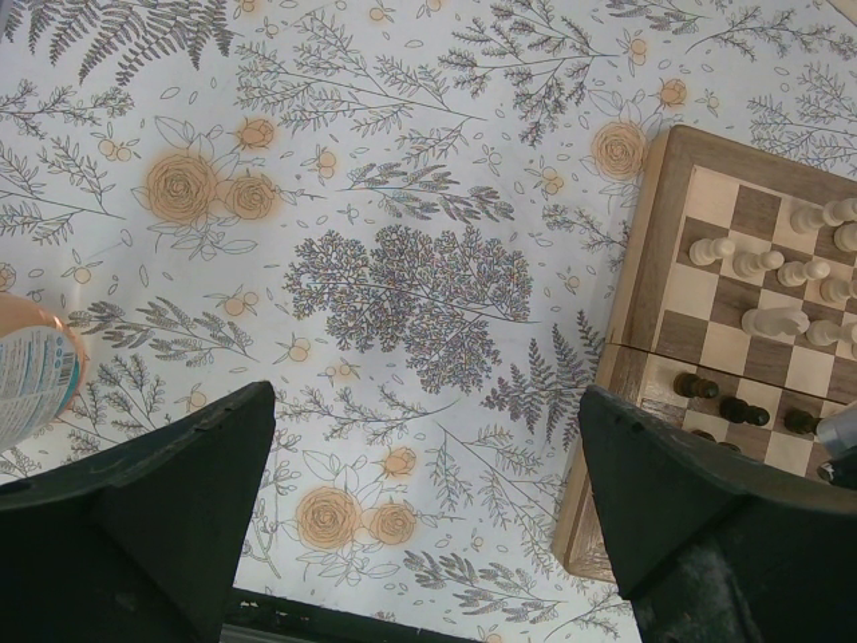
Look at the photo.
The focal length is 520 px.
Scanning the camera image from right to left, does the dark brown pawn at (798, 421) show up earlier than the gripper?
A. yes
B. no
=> A
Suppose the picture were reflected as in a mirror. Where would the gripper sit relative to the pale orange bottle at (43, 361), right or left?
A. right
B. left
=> B
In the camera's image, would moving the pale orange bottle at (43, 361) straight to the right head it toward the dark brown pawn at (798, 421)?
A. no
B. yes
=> B
